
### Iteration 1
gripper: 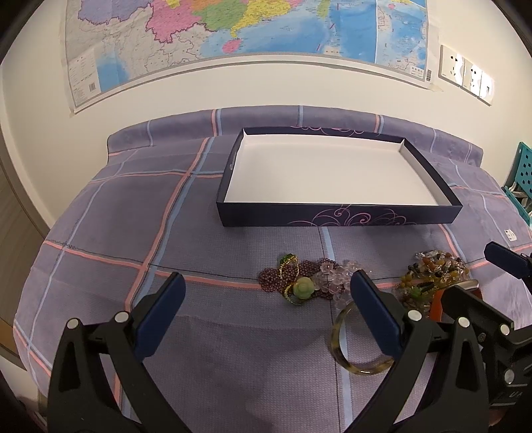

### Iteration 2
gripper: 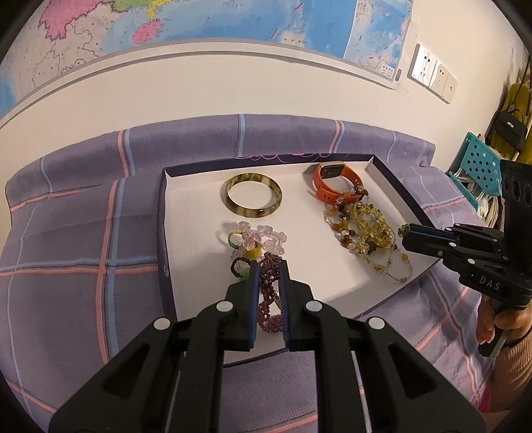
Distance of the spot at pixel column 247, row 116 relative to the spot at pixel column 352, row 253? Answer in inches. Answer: 8.8 inches.
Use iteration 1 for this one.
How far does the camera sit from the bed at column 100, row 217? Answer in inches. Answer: 8.4 inches.
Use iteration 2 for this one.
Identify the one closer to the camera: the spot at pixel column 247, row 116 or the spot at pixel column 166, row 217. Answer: The spot at pixel column 166, row 217.
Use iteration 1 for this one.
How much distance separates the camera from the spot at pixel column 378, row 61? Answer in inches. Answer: 10.8 inches.
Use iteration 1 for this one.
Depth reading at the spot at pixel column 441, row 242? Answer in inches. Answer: 6.8 inches.
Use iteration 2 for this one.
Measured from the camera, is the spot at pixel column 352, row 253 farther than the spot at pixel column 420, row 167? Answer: Nope.
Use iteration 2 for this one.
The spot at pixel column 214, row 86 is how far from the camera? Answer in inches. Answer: 8.8 inches.
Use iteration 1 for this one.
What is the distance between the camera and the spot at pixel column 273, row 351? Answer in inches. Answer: 4.7 inches.
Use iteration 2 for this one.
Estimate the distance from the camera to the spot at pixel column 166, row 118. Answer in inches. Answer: 9.1 inches.
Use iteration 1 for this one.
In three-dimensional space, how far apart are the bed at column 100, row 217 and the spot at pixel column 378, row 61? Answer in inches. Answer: 21.6 inches.
